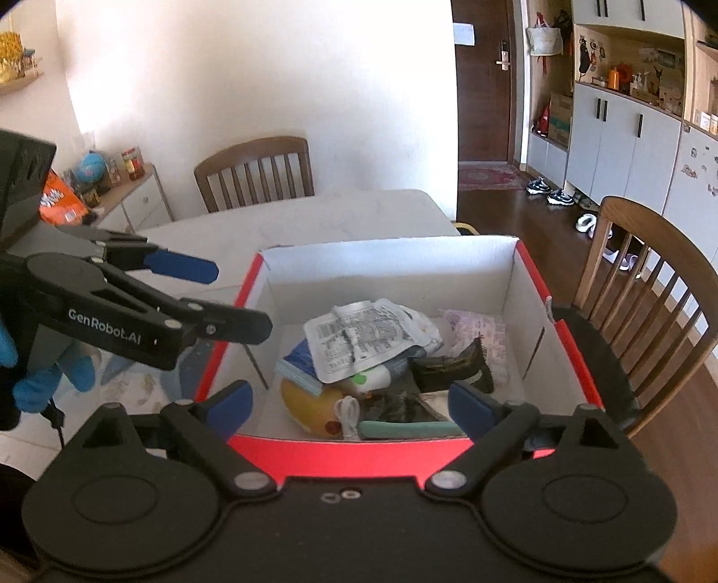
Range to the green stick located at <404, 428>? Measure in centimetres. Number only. 23.6
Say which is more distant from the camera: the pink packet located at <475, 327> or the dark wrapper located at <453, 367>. pink packet
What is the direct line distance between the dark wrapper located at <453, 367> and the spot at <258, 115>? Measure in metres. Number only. 1.227
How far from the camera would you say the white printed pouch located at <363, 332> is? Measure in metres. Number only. 0.293
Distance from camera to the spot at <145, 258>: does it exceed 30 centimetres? no
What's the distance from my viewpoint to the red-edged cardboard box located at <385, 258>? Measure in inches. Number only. 13.3
